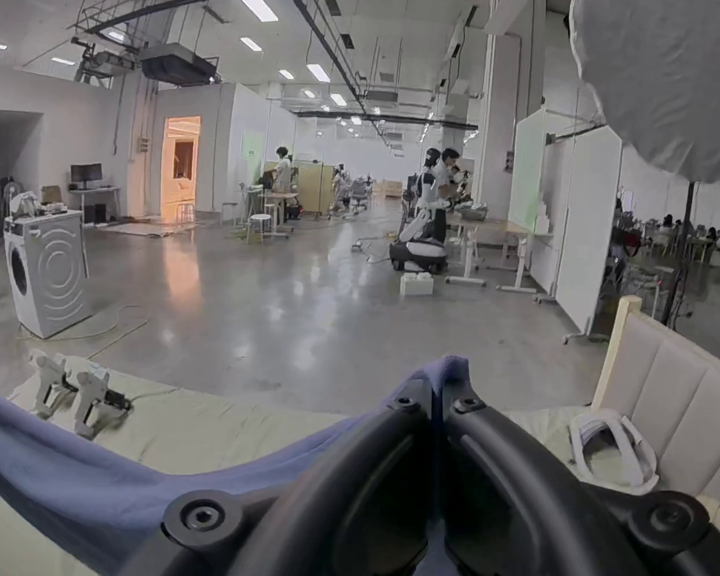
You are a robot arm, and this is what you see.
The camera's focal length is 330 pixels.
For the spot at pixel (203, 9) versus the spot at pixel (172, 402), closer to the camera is the spot at pixel (172, 402).
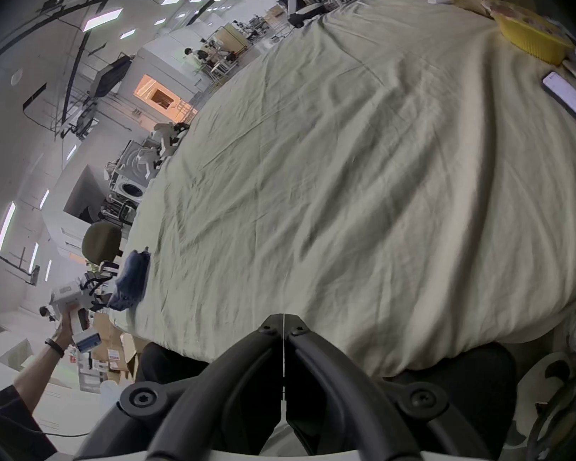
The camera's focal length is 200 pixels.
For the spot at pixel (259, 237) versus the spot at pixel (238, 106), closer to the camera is the spot at pixel (259, 237).
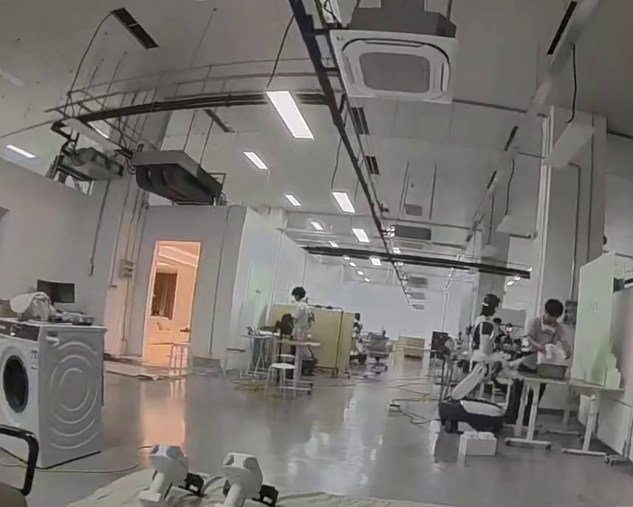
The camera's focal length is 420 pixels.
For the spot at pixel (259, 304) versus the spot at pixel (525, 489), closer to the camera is the spot at pixel (525, 489).
